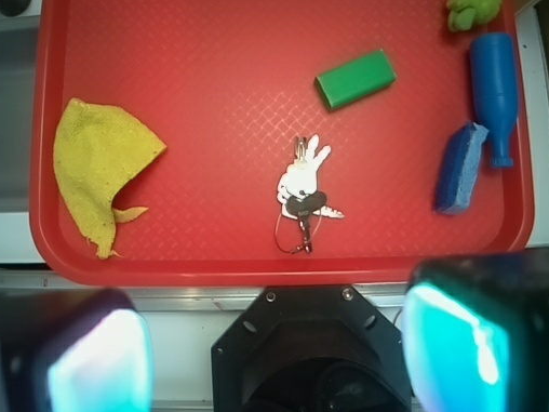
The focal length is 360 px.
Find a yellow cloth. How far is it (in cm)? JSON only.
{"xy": [97, 164], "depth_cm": 30.3}
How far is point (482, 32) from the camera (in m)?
0.328
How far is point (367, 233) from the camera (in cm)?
31.3
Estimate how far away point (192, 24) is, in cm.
32.9
